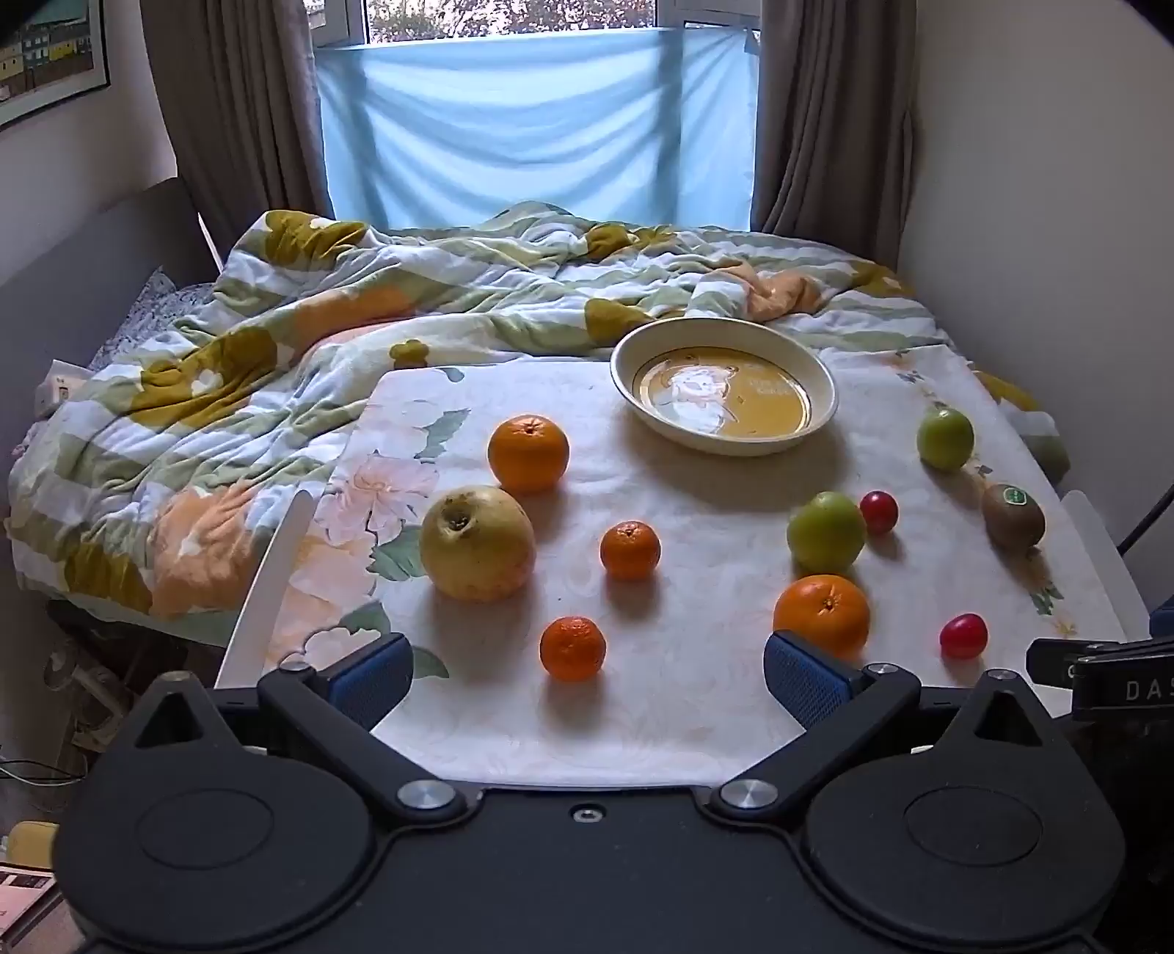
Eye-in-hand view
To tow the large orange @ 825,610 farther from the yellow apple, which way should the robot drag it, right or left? right
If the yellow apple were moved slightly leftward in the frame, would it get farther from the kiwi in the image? yes
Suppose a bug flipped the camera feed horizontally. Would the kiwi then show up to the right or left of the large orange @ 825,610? left
